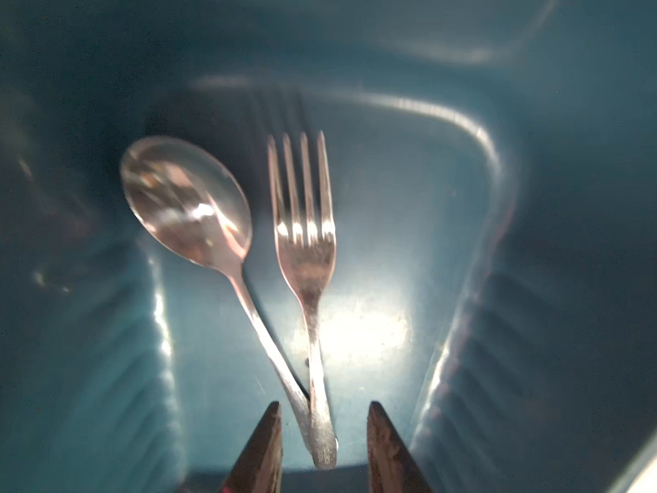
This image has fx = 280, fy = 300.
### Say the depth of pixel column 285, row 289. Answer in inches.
4.5 inches.

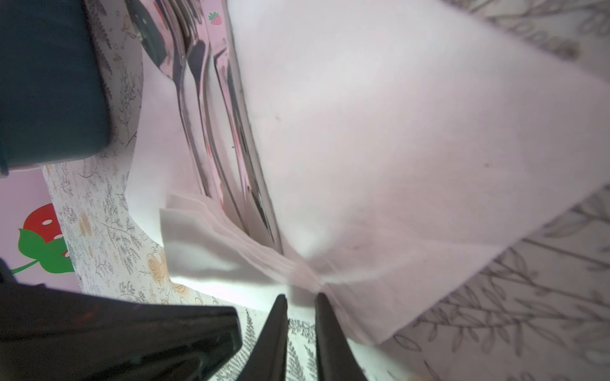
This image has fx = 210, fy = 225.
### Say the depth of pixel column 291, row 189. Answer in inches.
3.7 inches.

